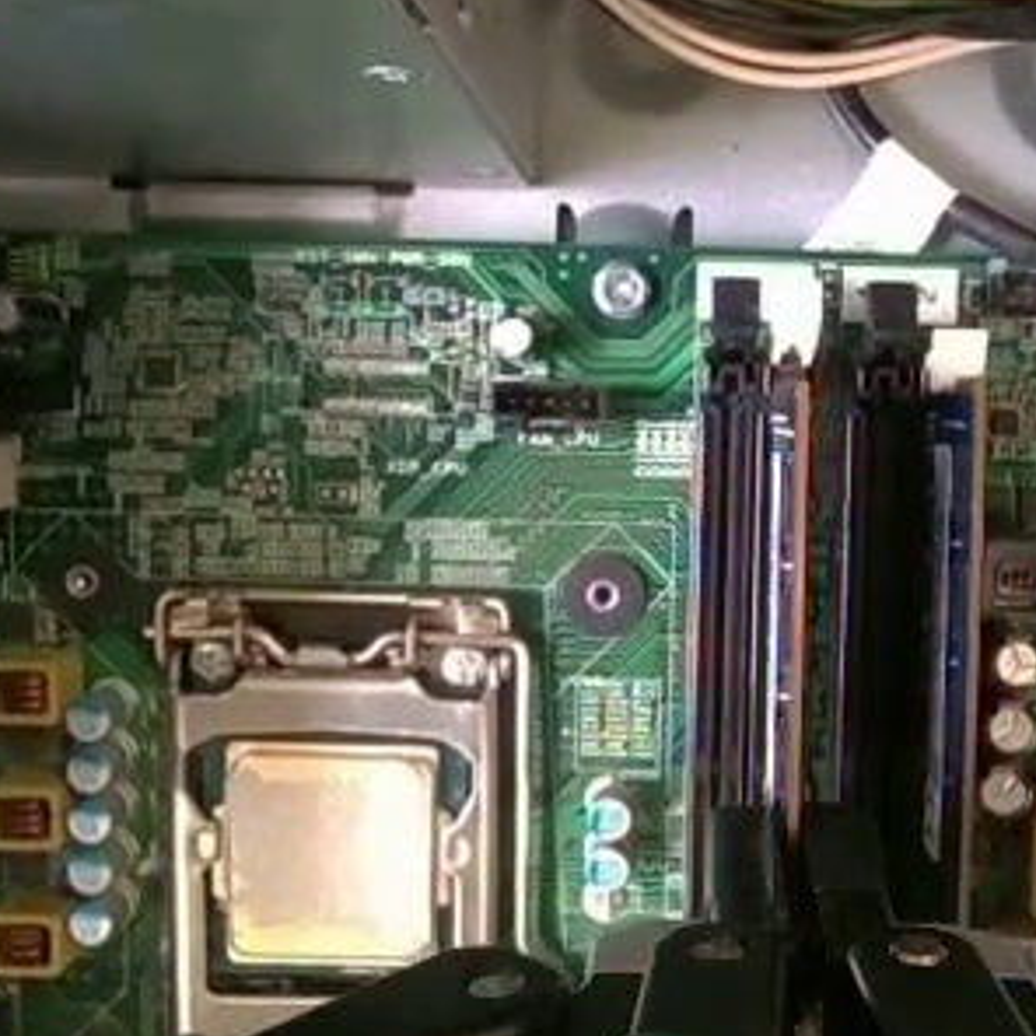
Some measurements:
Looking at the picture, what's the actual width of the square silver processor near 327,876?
3.0 cm
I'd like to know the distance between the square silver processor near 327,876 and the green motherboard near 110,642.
4.6 cm
